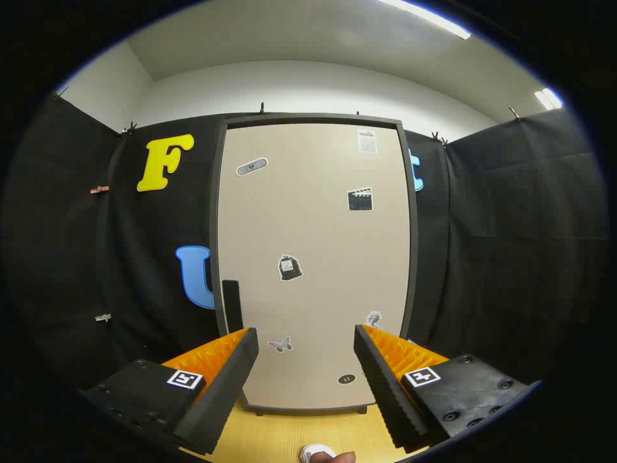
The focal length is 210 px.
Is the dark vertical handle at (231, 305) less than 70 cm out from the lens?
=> yes
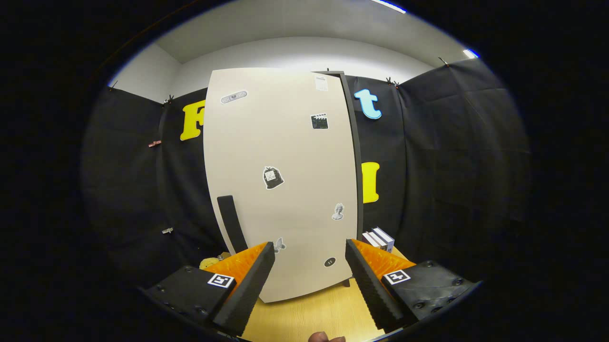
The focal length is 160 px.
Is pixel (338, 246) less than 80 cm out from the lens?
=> yes
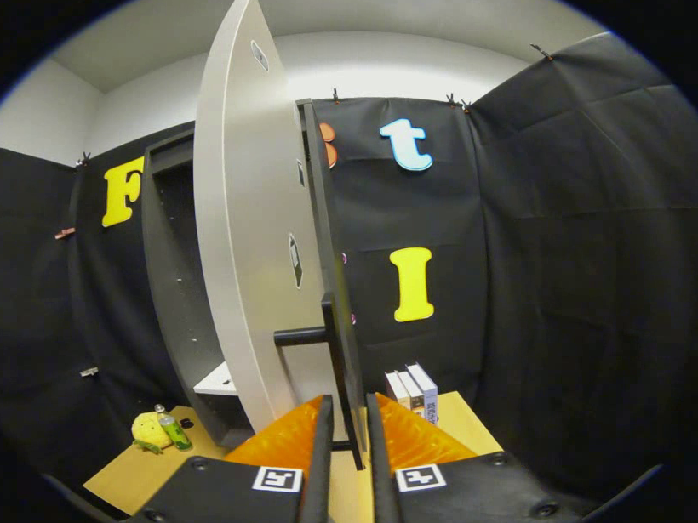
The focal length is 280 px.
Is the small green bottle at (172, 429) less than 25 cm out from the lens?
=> no
